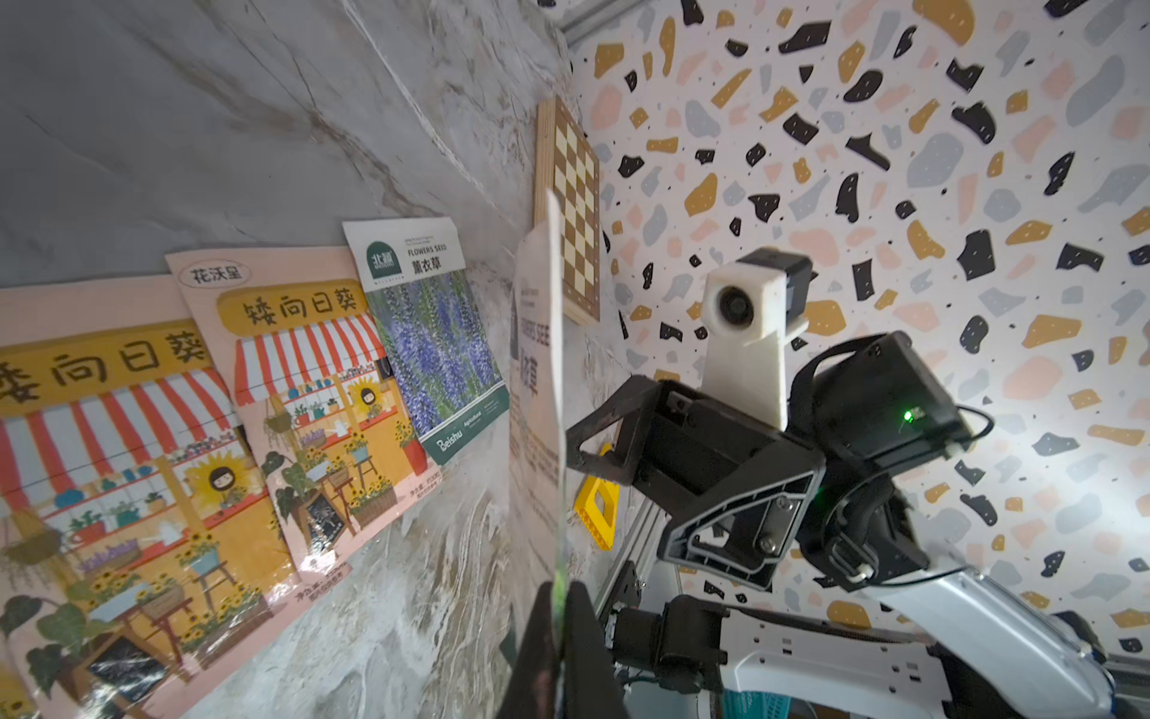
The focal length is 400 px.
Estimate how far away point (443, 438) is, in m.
0.32
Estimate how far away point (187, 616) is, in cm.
17.7
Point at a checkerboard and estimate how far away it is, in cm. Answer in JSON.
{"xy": [565, 158], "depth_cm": 49.0}
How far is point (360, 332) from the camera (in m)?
0.27
